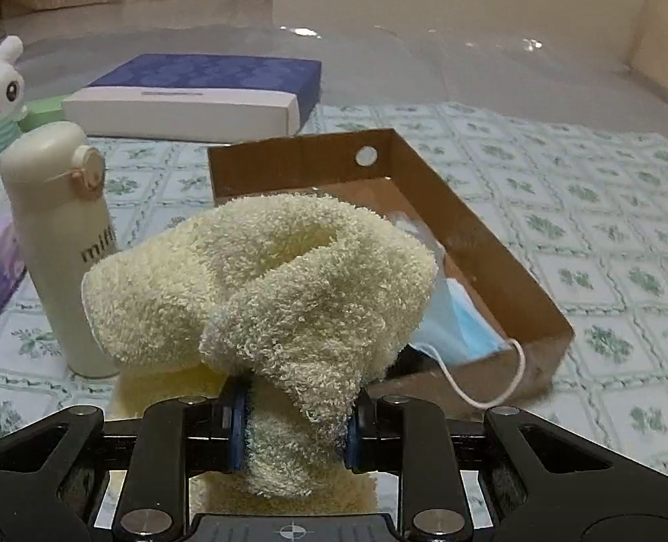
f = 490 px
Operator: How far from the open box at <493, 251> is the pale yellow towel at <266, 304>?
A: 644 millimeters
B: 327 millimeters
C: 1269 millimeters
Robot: B: 327 millimeters
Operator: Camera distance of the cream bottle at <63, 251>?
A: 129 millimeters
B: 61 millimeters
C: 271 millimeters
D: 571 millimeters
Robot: C: 271 millimeters
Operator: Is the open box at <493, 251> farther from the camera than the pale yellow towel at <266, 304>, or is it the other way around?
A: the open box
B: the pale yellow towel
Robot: A: the open box
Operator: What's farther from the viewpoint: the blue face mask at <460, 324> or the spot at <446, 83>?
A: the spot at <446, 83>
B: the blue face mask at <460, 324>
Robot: A: the spot at <446, 83>
